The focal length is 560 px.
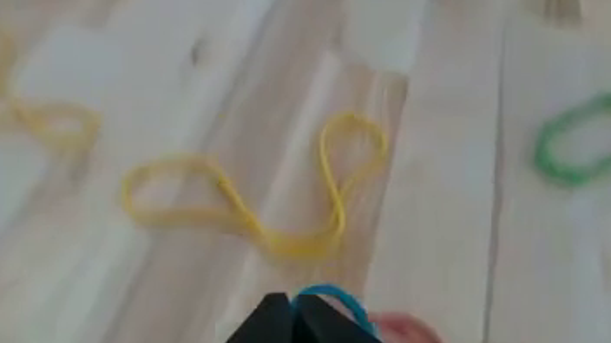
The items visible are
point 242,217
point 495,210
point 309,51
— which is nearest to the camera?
point 242,217

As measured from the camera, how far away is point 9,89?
9.52 inches

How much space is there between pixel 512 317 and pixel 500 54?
15.8cm

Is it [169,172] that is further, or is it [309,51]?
[309,51]

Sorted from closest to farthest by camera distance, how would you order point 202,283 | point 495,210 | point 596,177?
point 202,283, point 495,210, point 596,177

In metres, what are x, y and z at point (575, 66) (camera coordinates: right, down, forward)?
(0.140, -0.054, 0.316)

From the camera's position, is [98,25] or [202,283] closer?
[202,283]

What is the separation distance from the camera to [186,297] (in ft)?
0.624

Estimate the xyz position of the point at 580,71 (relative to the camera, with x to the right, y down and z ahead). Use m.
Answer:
(0.142, -0.051, 0.314)

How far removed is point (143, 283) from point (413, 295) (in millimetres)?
97

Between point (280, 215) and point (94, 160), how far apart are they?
0.259 feet

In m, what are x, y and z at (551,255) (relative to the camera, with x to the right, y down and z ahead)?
(0.096, 0.033, 0.229)

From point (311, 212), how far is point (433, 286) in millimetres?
54

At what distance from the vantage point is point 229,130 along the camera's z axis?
9.69 inches

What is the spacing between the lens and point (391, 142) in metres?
0.256

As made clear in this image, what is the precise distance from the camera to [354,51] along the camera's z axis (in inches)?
11.69

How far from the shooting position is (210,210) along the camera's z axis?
0.708 feet

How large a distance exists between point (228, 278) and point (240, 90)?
10.1 cm

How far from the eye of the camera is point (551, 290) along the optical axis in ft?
0.714

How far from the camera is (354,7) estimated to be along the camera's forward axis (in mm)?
322

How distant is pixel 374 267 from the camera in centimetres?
21.1

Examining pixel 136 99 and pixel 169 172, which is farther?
pixel 136 99

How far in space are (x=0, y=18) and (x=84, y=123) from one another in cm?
8.9
